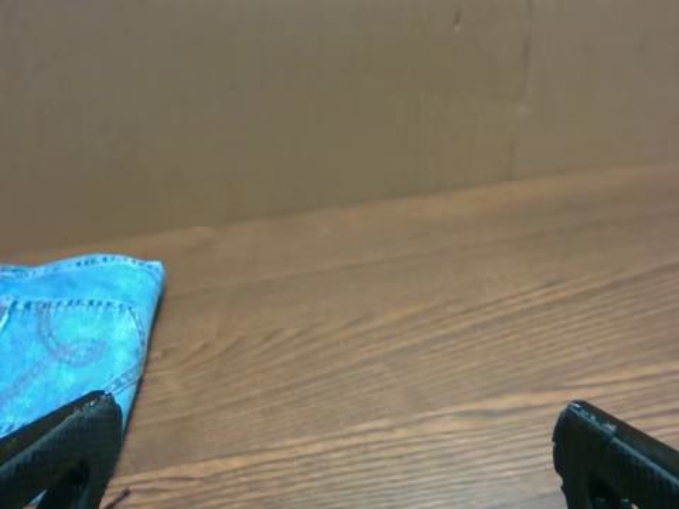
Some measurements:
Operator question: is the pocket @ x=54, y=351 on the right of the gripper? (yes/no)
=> no
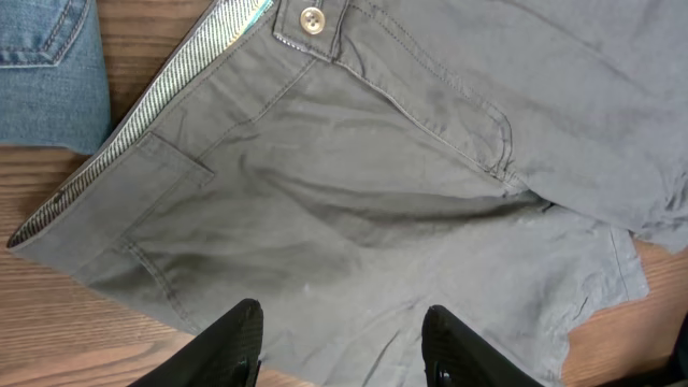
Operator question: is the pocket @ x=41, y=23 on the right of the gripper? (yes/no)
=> no
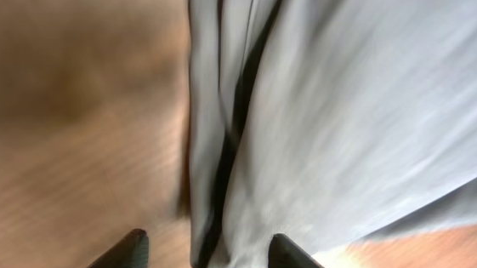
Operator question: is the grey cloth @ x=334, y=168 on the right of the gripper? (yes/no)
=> yes
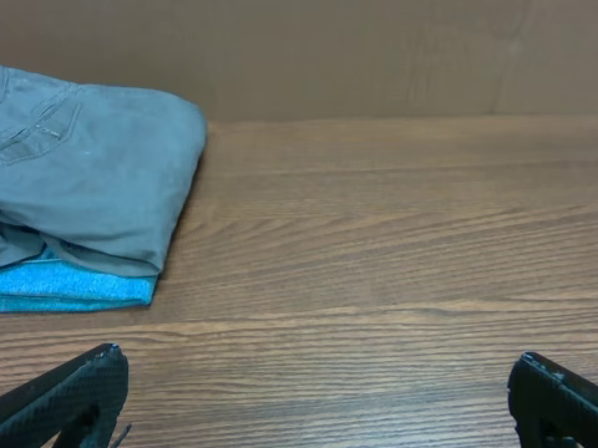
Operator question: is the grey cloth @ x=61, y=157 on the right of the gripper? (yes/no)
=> no
